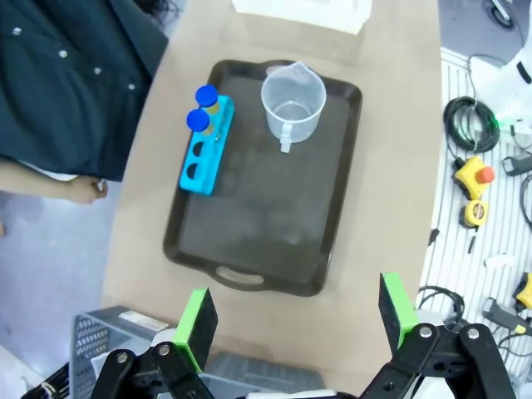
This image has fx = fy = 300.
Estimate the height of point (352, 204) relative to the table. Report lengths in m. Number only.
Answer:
0.000
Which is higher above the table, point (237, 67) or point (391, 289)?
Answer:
point (391, 289)
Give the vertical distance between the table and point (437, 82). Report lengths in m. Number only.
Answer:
0.000
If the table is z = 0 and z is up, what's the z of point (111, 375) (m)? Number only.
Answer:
0.445
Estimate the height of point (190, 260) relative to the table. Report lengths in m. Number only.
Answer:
0.016
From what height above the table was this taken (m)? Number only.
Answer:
0.528
